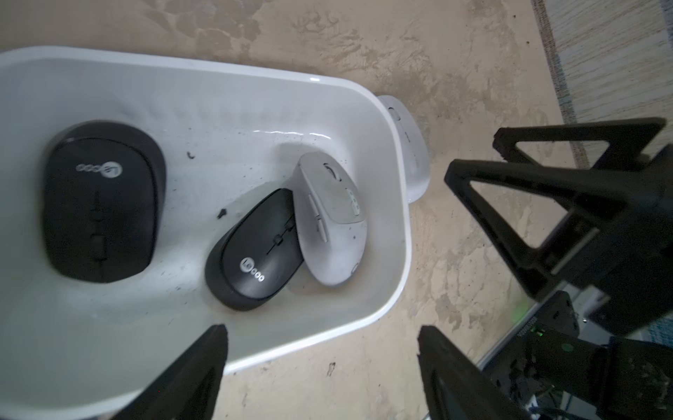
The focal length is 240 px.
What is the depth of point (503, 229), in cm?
13.5
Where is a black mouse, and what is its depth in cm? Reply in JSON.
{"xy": [106, 165], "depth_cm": 13.8}
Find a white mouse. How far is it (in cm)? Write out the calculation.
Pixel: (328, 209)
Endpoints: (319, 152), (341, 283)
Span in pixels = √((341 − 319)² + (283 − 152)²) = 133 px
Physical span ≈ 10.1 cm
Distance from the camera = focal length × physical span ÷ span in pixels = 240 × 10.1 ÷ 133 = 18.2 cm
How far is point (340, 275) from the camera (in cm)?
17.7
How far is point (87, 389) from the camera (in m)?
0.114
